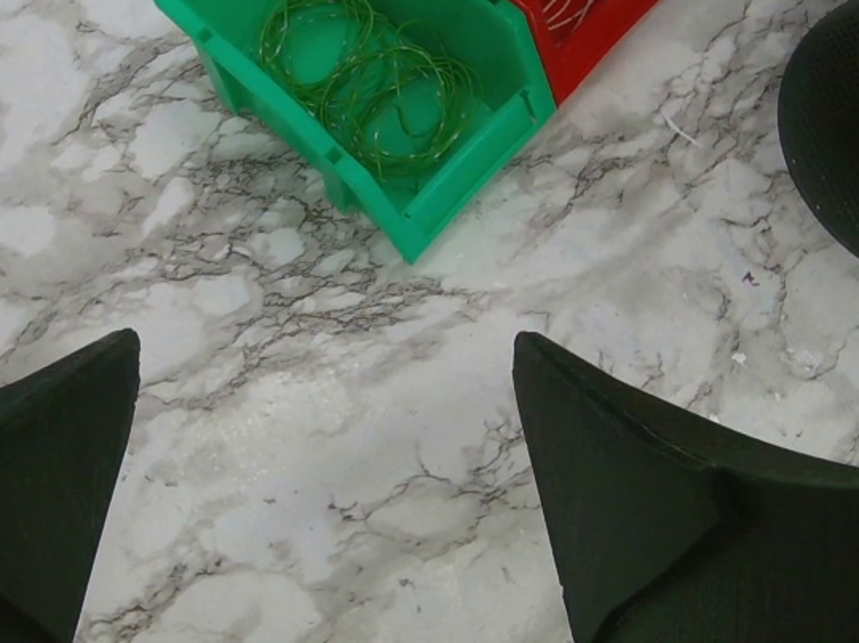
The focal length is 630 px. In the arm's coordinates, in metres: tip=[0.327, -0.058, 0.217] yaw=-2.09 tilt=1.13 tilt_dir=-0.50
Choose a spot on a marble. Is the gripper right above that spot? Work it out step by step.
Marble: pixel (328, 484)
Going straight down, the gripper lands at: (352, 396)
Gap right in the picture ≈ -0.014 m
Gap up in the picture ≈ -0.047 m
Picture right, in the arm's axes = (cos(yaw), sin(yaw)) = (cos(-2.09), sin(-2.09)) = (-0.496, -0.868)
Picture up, in the arm's axes = (-sin(yaw), cos(yaw)) = (0.868, -0.496)
Move = gap right × picture right + gap up × picture up = -0.014 × (-0.496, -0.868) + (-0.047) × (0.868, -0.496) = (-0.034, 0.035) m
New position = tip + move = (0.327, -0.058) + (-0.034, 0.035) = (0.293, -0.023) m
Distance to move = √((-0.034)² + 0.035²) = 0.049 m
Lined up (within 0.02 m)? 0.049 ≥ 0.02, so no
